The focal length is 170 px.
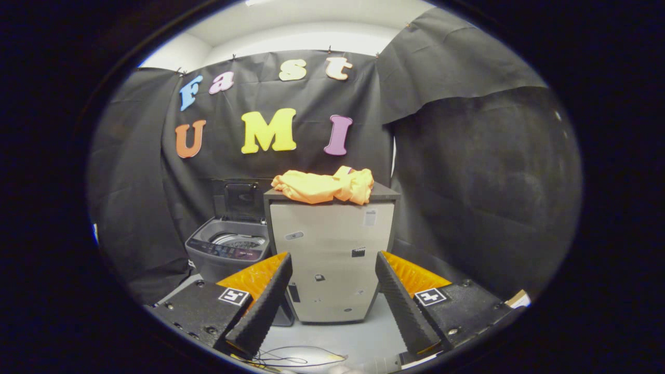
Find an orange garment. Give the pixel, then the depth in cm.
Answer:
[323,186], 42.3 cm

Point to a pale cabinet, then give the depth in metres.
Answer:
(332, 259), 0.473 metres

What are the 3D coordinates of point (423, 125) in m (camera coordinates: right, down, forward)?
(0.404, -0.338, 0.654)

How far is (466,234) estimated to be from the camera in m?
0.474

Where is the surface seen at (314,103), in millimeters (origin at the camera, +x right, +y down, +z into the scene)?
(-149, -633, 935)

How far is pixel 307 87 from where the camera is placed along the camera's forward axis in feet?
2.961

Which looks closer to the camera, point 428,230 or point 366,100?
point 428,230

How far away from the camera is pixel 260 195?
0.709 meters

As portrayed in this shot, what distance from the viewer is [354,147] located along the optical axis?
1054 mm

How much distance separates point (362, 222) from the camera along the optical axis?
450 millimetres

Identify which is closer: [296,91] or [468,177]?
[468,177]

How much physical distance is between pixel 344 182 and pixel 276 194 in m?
0.182

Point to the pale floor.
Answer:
[343,337]

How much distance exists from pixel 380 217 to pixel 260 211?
21.79 inches

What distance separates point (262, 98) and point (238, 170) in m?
0.570

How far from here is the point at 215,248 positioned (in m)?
0.473

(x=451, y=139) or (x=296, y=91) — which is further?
(x=296, y=91)

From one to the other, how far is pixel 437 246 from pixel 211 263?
0.985 meters

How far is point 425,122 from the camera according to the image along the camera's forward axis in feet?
2.072

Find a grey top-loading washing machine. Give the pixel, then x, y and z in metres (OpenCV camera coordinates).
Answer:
(228,248), at (-0.412, 0.260, 0.497)

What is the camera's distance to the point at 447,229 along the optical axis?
0.587 meters
